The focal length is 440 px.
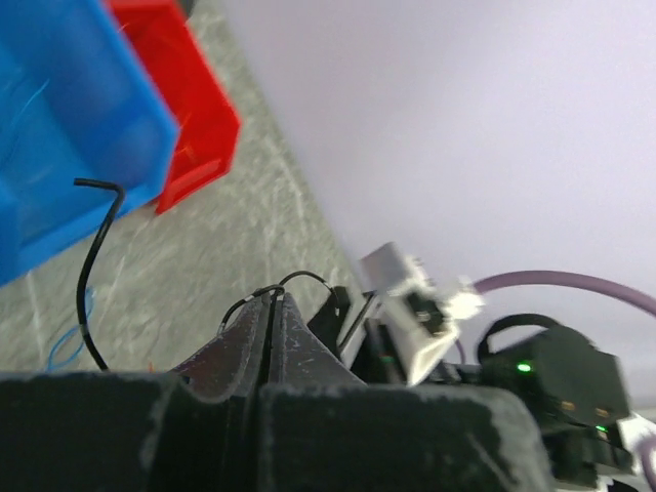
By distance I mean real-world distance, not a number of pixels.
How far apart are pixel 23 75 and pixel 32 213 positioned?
124mm

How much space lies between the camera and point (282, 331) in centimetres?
10.3

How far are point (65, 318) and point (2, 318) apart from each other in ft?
0.147

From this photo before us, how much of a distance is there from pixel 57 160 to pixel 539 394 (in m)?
0.399

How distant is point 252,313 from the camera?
11.7cm

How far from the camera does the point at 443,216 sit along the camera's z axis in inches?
26.32

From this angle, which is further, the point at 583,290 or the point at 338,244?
the point at 338,244

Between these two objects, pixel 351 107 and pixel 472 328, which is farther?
pixel 472 328

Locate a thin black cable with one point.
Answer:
(92, 255)

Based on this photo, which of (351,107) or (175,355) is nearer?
(175,355)

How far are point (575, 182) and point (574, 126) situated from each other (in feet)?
0.235

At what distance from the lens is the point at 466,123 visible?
59.9 centimetres

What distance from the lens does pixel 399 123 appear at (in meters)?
0.633

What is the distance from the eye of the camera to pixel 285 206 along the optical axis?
624mm

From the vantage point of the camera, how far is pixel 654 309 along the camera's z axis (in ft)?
2.003

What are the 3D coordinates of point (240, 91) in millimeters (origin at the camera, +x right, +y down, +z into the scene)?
(-123, -215, 608)

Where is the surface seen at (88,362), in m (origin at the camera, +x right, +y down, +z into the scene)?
(-0.195, 0.095, 0.343)

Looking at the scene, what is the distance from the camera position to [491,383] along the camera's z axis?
0.283m
